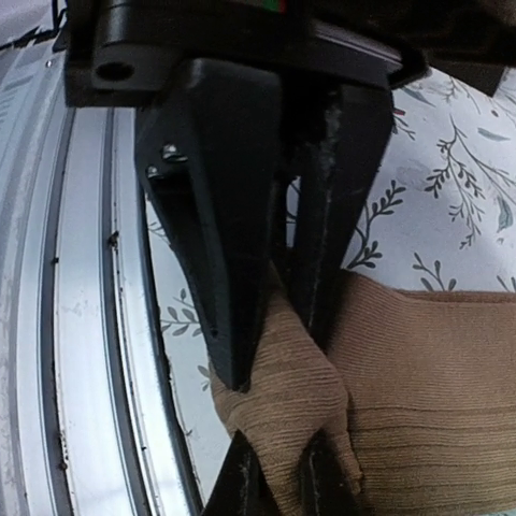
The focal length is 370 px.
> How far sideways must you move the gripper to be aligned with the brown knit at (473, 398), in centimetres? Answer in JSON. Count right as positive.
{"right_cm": 6.6}
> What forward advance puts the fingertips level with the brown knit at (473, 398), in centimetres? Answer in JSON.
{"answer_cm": 1.3}
